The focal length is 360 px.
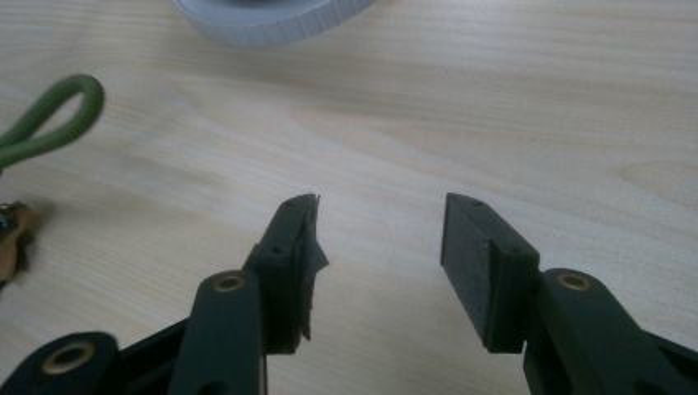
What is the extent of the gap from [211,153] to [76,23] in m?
0.173

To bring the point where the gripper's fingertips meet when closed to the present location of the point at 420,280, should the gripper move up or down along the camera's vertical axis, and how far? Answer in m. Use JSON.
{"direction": "down", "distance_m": 0.027}

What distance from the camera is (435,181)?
0.515 ft

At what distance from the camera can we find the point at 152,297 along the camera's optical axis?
167 mm

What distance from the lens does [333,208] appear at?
163mm

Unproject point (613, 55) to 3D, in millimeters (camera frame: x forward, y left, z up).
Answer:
(159, -119, 64)

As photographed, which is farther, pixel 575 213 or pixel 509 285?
pixel 575 213

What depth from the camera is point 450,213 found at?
102mm

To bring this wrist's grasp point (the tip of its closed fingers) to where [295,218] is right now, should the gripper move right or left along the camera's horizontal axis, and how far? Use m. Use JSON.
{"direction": "left", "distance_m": 0.022}

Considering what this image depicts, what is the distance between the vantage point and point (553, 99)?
0.518ft

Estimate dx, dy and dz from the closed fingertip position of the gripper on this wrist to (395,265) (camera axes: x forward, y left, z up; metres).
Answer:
(0.036, -0.011, -0.022)

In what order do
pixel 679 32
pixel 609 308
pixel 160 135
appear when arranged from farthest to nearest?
pixel 160 135 > pixel 679 32 > pixel 609 308

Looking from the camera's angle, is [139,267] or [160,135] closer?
[139,267]

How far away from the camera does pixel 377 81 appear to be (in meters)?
0.182

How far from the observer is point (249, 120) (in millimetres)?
191

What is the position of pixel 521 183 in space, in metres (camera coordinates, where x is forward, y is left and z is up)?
(0.148, -0.072, 0.006)

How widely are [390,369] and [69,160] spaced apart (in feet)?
0.697

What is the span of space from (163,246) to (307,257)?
0.387 ft

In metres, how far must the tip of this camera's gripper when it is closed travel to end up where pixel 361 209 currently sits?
0.047

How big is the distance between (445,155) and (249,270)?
11.3 centimetres

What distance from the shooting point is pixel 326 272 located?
0.153 metres

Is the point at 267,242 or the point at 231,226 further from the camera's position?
the point at 231,226

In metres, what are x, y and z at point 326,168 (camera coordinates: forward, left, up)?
(0.171, 0.010, 0.014)

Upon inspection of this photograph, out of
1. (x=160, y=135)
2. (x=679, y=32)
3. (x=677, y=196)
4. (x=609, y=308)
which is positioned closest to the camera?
(x=609, y=308)

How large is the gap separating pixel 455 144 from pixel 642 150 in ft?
0.238

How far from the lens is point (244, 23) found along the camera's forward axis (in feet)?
0.654

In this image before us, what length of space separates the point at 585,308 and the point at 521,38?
153 mm
